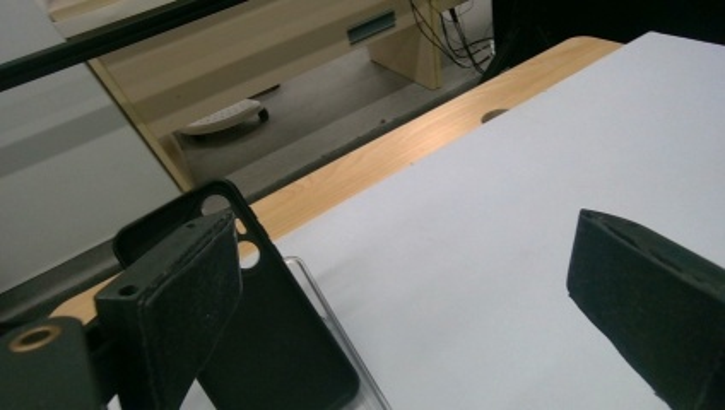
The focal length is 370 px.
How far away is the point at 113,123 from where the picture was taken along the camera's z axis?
1123 millimetres

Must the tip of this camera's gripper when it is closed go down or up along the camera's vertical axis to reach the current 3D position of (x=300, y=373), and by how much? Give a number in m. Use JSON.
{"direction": "down", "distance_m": 0.098}

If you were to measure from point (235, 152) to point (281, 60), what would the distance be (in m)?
0.553

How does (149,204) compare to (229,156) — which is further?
(229,156)

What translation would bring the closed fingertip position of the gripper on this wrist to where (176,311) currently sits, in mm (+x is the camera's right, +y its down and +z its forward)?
(-43, 12, -48)

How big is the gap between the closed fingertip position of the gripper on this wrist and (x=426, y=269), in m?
0.202

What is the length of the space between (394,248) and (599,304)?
0.246m

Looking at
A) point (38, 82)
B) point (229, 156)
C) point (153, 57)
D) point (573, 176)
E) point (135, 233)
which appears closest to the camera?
point (135, 233)

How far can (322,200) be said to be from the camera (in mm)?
423

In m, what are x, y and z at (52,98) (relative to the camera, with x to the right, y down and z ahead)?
(-0.861, -0.295, 1.016)

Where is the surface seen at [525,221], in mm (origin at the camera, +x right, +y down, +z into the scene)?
(140, 14, 319)

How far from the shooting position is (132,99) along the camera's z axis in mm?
1149

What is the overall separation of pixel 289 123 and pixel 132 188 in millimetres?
759

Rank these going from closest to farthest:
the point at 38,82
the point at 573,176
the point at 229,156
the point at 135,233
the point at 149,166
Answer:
the point at 135,233, the point at 573,176, the point at 38,82, the point at 149,166, the point at 229,156

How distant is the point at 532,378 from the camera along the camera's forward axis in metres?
0.232

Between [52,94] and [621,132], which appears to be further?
[52,94]

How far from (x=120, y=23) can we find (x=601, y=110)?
0.937 metres

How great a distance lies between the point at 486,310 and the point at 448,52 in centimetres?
182.8

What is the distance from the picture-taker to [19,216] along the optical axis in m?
1.125

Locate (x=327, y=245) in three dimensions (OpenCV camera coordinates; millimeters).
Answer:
(-34, 38, 347)

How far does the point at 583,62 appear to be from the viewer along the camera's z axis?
0.515m

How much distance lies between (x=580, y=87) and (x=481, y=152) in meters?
0.165

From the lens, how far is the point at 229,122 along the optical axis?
1739 mm

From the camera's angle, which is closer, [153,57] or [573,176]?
[573,176]

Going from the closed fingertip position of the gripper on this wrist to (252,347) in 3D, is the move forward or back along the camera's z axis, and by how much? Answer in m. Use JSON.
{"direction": "forward", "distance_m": 0.115}

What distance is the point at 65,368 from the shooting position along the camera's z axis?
5.0cm

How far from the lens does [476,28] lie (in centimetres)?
202.8
